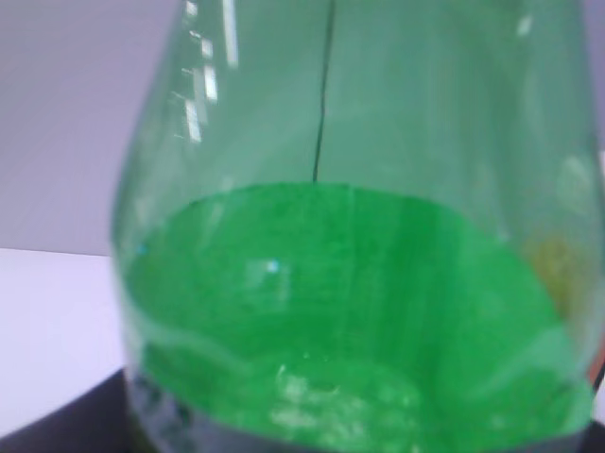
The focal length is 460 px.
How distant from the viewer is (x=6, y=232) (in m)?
0.418

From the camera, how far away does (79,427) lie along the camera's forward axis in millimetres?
67

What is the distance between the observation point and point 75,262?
0.411 m

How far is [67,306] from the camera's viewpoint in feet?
1.180

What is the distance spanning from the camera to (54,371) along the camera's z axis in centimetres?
30.2

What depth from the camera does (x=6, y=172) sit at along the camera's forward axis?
39.1 centimetres

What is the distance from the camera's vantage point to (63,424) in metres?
0.067

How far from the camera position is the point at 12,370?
0.980ft
